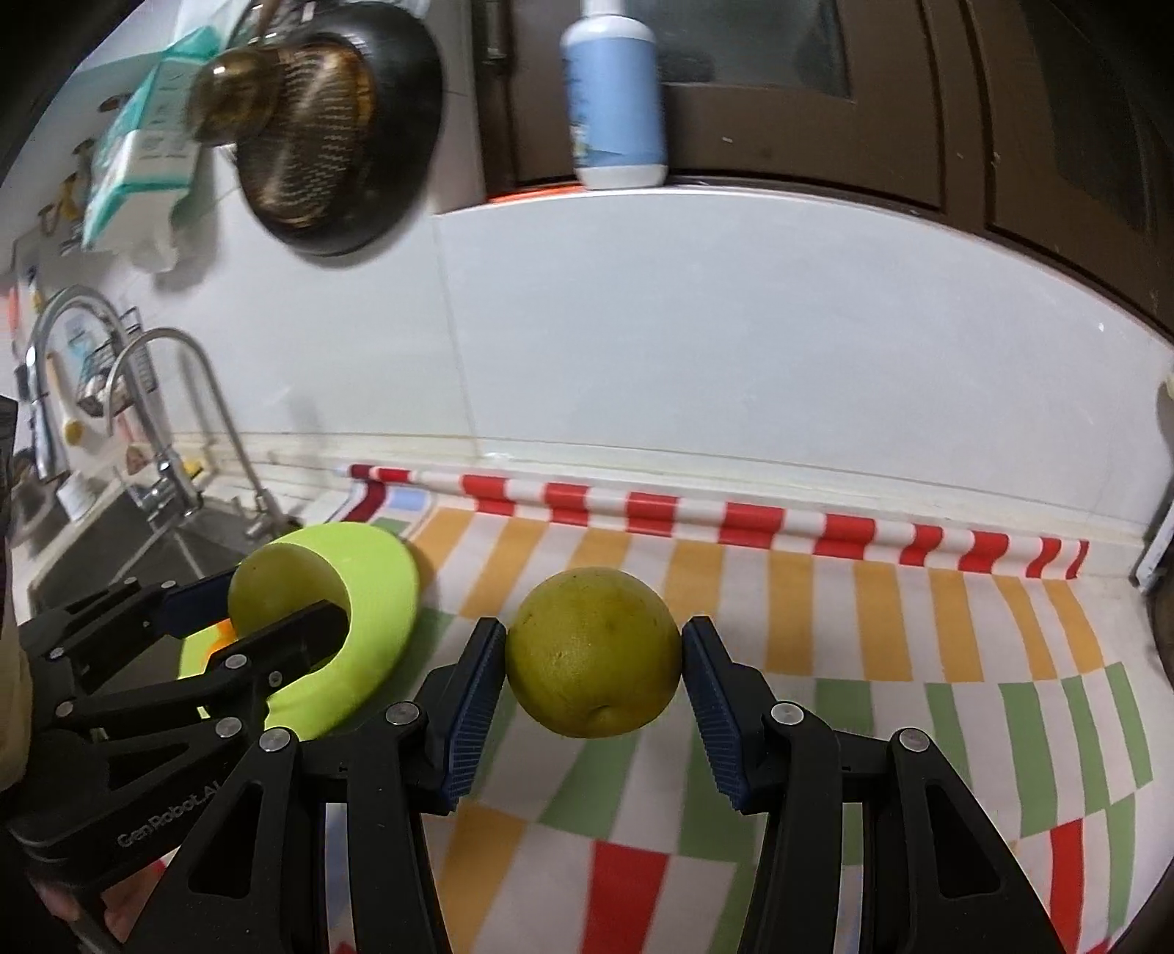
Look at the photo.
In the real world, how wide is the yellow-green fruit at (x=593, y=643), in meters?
0.045 meters.

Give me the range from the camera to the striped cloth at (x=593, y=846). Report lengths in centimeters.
17.0 centimeters.

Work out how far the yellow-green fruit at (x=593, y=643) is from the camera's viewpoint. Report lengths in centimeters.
10.3 centimeters.

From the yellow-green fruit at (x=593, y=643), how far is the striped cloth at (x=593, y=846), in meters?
0.145 meters.

